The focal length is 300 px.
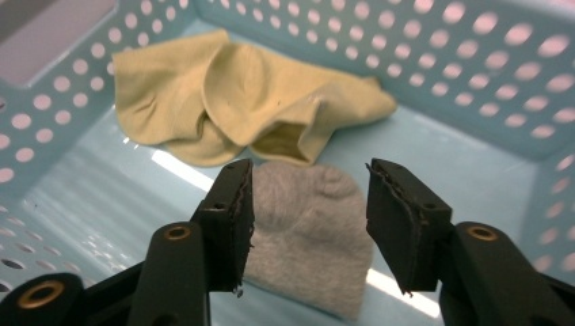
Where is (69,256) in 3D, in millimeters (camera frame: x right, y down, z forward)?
(-118, 51, 159)

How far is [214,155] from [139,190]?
52 mm

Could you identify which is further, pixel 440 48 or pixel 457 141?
pixel 457 141

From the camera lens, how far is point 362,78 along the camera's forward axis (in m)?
0.204

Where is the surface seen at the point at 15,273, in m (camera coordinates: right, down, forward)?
(-0.093, 0.038, 0.101)

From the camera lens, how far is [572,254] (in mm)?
127

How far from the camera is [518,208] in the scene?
16.9 cm

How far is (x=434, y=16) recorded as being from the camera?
148 millimetres

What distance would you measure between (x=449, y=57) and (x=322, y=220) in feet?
0.370

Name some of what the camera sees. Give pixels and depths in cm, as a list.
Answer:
- basket (467, 171): 17.9 cm

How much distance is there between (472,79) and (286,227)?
13.1cm

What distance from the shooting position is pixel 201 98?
0.184m

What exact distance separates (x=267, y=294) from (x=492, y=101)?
16.5cm

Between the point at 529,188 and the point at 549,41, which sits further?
the point at 529,188

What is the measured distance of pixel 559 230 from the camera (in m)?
0.139

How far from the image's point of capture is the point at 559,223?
0.464 ft

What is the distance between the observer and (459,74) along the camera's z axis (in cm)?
16.4

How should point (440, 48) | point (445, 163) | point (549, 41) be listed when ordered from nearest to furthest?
point (549, 41) < point (440, 48) < point (445, 163)
